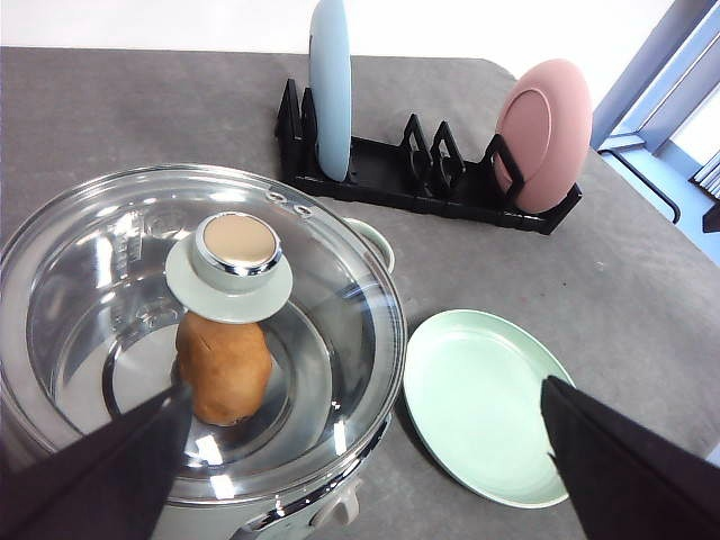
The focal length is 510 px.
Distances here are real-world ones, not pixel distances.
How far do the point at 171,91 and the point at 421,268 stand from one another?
0.401 metres

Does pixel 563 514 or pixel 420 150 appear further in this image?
pixel 420 150

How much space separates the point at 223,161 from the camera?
620 mm

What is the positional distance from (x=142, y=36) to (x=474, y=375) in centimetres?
62.9

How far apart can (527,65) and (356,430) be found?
114.3 cm

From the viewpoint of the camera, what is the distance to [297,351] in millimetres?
439

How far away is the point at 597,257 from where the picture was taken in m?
0.779

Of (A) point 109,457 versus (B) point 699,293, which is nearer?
(A) point 109,457

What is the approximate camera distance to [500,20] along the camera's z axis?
1056 mm

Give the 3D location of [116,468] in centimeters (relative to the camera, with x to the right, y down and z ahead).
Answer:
(-4.6, 3.5, 9.1)

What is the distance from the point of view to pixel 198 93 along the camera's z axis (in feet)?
2.273

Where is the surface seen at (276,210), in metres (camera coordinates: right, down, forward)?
(-0.075, -0.045, 0.389)

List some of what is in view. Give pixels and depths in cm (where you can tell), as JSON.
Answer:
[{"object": "shut glass lid", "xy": [114, 293]}, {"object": "knob", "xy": [231, 262], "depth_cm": 27.0}, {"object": "pink dish", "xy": [546, 135], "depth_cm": 64.5}]

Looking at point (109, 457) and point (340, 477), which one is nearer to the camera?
point (109, 457)

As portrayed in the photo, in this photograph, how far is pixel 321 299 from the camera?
42.6 centimetres

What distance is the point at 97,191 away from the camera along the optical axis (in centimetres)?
33.8

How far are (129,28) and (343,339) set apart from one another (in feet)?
1.832

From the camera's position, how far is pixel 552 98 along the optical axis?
2.075ft
